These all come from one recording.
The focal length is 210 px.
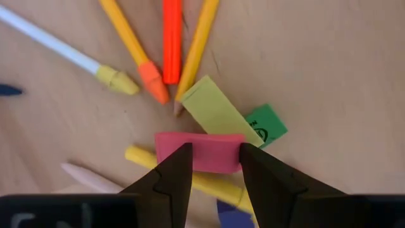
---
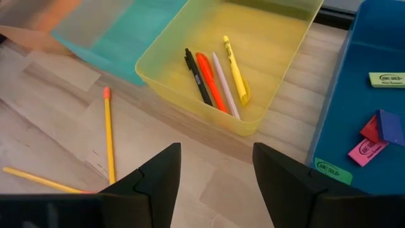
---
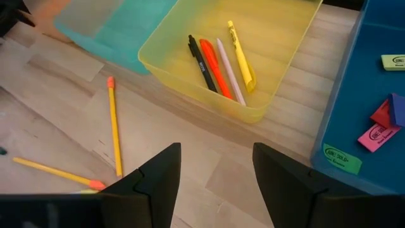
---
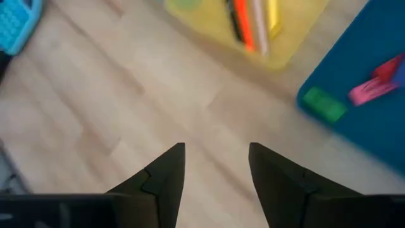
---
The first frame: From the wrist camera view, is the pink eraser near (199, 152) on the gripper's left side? Yes
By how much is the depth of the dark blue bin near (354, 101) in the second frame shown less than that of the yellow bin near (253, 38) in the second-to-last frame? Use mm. 57
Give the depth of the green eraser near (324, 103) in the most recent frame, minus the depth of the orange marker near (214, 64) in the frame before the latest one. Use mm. -58
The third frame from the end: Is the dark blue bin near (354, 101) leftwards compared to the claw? No
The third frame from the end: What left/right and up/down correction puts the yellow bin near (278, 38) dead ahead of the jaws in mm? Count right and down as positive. [119, -55]
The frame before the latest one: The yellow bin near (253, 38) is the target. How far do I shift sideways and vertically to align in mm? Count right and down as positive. [73, -55]
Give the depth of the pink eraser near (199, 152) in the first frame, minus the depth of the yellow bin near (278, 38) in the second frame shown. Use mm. -244
